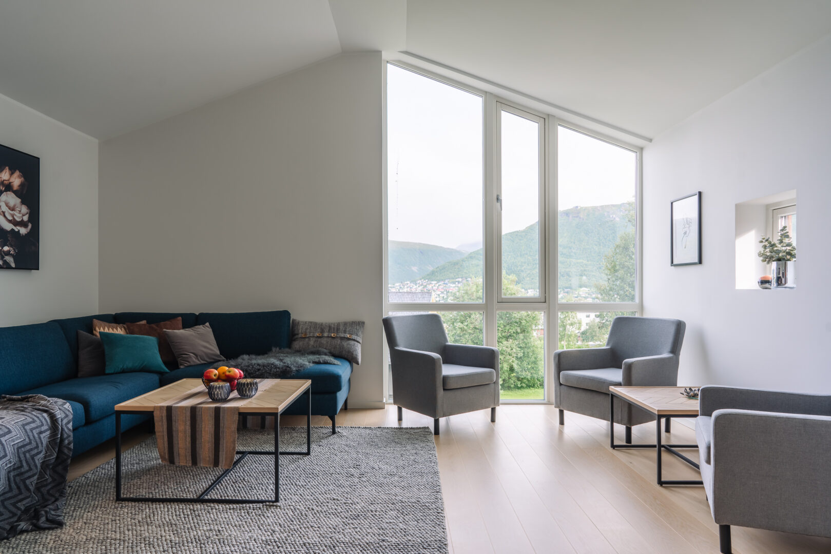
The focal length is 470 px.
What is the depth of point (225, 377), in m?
2.615
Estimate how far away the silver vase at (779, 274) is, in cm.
290.9
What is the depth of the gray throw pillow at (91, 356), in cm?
347.1
